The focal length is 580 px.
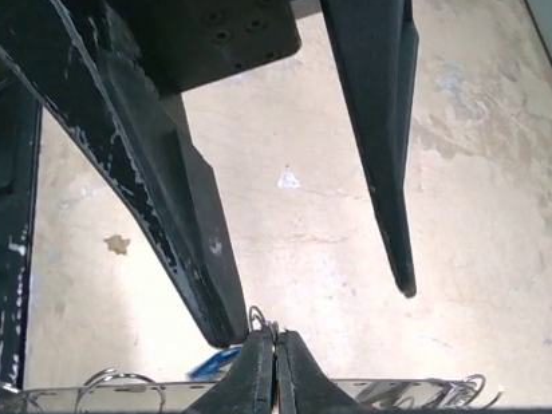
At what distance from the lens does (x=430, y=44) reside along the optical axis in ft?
1.881

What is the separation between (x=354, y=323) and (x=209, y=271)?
0.282 m

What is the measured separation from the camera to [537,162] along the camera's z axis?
0.529 m

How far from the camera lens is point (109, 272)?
378 mm

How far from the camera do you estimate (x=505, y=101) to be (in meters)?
0.561

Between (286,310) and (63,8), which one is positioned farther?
(286,310)

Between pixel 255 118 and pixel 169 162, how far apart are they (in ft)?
1.117

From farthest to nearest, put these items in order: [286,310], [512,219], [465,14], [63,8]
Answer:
[465,14]
[512,219]
[286,310]
[63,8]

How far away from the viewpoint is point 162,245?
0.132 metres

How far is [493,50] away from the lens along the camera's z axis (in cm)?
59.4

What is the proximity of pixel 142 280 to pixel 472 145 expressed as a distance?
0.314 metres

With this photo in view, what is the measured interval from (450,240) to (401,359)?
11.3cm

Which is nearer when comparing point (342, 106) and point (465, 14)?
point (342, 106)

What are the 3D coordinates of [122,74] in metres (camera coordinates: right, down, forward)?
(-0.033, -0.028, 0.124)

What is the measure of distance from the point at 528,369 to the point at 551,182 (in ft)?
0.607

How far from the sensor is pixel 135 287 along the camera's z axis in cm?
37.7

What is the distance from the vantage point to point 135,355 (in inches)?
13.98

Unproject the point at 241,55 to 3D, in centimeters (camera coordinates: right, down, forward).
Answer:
(-0.9, -4.1, 15.8)

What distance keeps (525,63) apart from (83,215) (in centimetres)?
46.4

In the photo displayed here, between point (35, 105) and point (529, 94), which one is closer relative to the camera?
point (35, 105)

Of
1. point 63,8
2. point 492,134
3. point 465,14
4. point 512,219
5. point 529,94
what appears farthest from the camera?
point 465,14

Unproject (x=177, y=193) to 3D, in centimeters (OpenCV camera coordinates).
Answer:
(-2.3, -0.3, 13.6)

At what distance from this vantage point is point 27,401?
1.055ft
